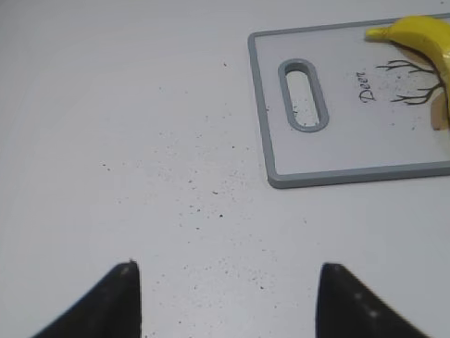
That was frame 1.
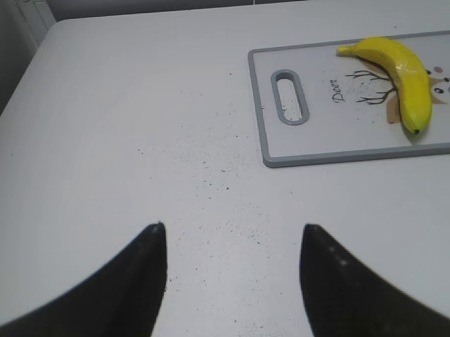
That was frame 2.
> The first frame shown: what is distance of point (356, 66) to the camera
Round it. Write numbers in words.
Twenty inches.
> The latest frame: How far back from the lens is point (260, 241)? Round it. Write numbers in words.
Fourteen inches.
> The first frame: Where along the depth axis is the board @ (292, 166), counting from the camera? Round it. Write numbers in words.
Sixteen inches.
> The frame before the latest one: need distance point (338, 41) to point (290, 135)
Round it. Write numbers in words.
Six inches.
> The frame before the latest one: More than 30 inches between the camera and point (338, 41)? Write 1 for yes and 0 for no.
0
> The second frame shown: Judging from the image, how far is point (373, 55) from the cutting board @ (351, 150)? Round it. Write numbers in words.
Seven inches.
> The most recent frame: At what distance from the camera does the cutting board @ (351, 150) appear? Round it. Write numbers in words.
Sixteen inches.
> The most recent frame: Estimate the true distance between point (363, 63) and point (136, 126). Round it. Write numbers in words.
Thirteen inches.
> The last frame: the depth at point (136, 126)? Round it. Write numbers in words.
Eighteen inches.
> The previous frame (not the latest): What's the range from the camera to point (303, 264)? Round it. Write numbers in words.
Fourteen inches.
